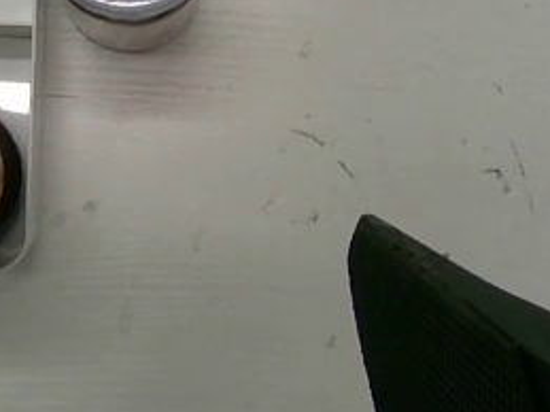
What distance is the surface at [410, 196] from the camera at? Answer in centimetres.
I'd estimate 38.8 cm.

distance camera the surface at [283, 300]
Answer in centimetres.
38.2 cm from the camera.

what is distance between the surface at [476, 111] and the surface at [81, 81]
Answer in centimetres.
Around 17.8 cm, point to point.

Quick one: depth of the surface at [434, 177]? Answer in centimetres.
It's roughly 38.9 cm from the lens.

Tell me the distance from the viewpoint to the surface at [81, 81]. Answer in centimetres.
The depth is 36.3 cm.

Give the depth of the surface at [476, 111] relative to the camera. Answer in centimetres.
It's 39.1 cm away.

